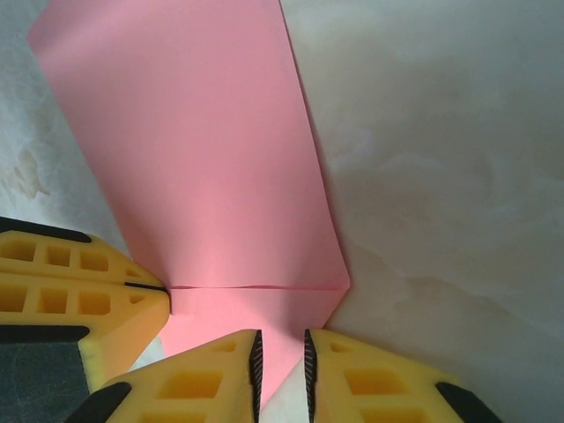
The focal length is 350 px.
How far must the jaws travel forward to reach the level of the pink paper near (177, 92) in inches? Just the number.
1.4

Need the left-right offset of the pink paper near (177, 92) wrt the fingertips. [inches] Just the number. Positive means right.
-1.2

